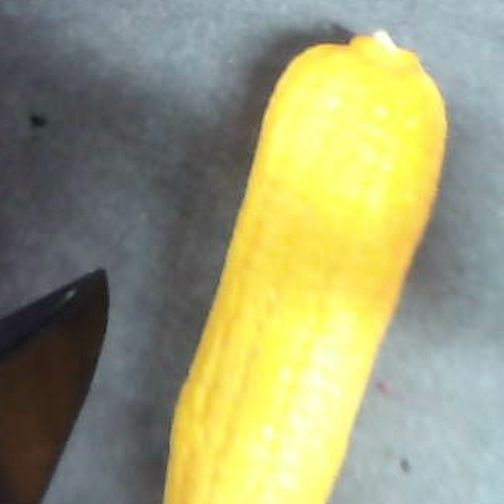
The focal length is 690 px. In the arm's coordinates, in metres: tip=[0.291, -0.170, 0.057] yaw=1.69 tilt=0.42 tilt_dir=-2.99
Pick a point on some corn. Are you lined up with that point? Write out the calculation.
Corn: at (310, 287)
Where the gripper would land: (345, 283)
Error right in the picture ≈ -0.006 m
Error up in the picture ≈ 0.000 m
Picture right, in the arm's axes = (cos(yaw), sin(yaw)) = (cos(1.69), sin(1.69)) = (-0.119, 0.993)
Picture up, in the arm's axes = (-sin(yaw), cos(yaw)) = (-0.993, -0.119)
Move = error right × picture right + error up × picture up = -0.006 × (-0.119, 0.993) + 0.000 × (-0.993, -0.119) = (0.001, -0.006) m
New position = tip + move = (0.291, -0.170) + (0.001, -0.006) = (0.292, -0.176) m
Distance to move = √(0.001² + (-0.006)²) = 0.006 m
Lined up (within 0.02 m)? 0.006 < 0.02, so yes
